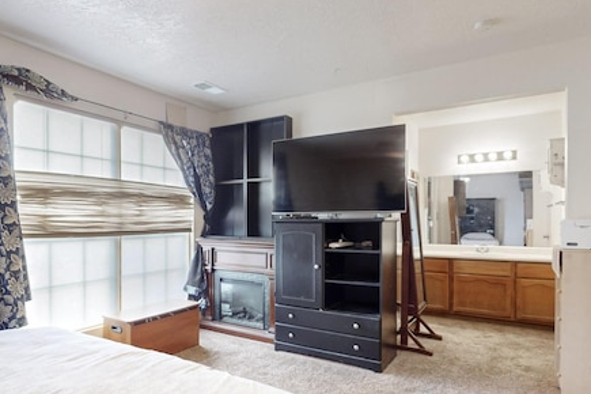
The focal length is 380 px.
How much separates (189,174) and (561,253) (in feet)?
10.9

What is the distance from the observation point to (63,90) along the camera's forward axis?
2.99 m

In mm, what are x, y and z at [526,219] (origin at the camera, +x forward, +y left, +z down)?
(5055, -2766, 294)

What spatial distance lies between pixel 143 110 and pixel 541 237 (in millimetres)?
4799

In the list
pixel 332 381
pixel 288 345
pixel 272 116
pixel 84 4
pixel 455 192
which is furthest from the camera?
pixel 455 192

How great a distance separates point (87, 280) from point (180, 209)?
4.11 ft

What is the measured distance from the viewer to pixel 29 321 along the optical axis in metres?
2.77

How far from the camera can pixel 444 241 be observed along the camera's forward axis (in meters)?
5.41

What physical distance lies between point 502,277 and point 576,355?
2.16 meters

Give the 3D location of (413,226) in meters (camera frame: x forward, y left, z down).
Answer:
(4.08, -1.17, 0.31)

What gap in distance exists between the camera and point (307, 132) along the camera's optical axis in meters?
4.29

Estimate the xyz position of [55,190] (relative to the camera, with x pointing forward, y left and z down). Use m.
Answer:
(2.92, 1.96, -0.05)

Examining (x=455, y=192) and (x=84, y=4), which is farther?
(x=455, y=192)

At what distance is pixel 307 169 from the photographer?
12.0 feet

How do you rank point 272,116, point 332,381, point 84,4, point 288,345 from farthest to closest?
1. point 272,116
2. point 288,345
3. point 332,381
4. point 84,4

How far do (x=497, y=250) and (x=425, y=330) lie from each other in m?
1.60

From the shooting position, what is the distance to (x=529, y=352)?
143 inches

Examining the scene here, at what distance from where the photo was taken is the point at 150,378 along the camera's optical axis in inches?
49.1

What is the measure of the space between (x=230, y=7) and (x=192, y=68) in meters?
1.06

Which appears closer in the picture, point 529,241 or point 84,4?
point 84,4

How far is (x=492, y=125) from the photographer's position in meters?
5.30

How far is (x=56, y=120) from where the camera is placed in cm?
305

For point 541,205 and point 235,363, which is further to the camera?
point 541,205
